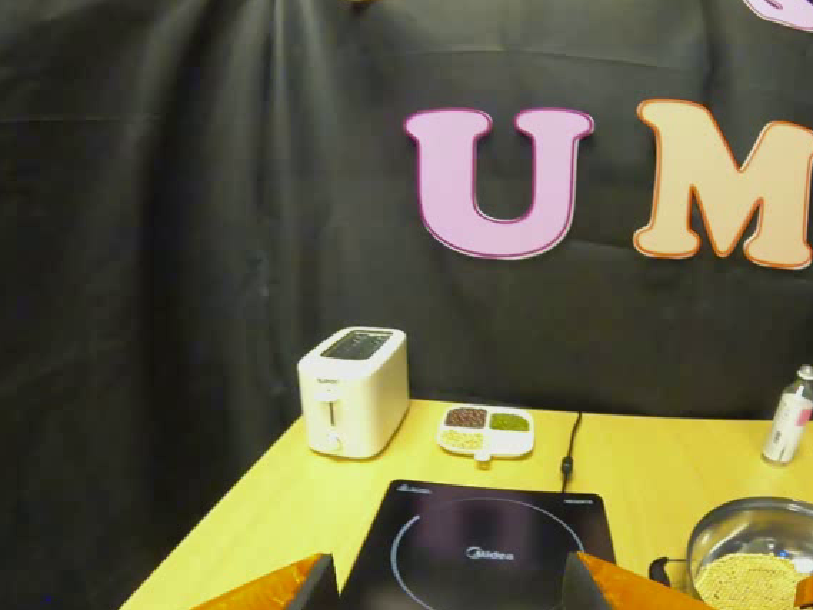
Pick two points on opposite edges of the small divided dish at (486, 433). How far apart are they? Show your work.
Actual span ≈ 15.8 cm
Opposite edges: (437, 433), (533, 433)
Apparent span = 533 - 437 = 96 px
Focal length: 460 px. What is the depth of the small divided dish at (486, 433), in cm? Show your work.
Distance from the camera = focal length · actual span / apparent span = 460 · 15.8 / 96 = 75.7 cm
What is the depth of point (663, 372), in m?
0.779
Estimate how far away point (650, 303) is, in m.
0.736
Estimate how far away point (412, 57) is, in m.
0.631
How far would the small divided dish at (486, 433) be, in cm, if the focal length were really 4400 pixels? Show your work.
Distance from the camera = focal length · actual span / apparent span = 4400 · 15.8 / 96 = 724.2 cm
